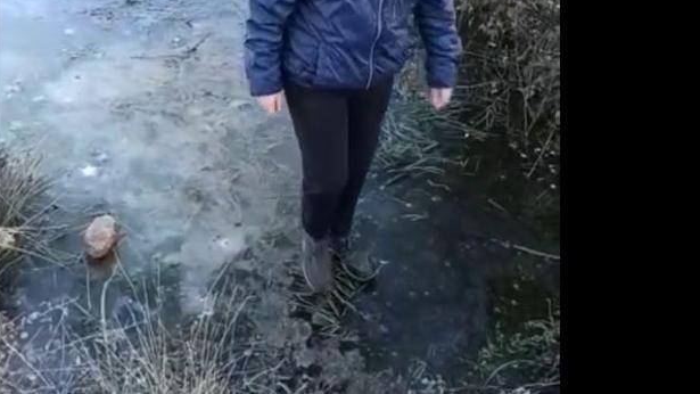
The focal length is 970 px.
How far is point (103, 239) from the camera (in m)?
3.878
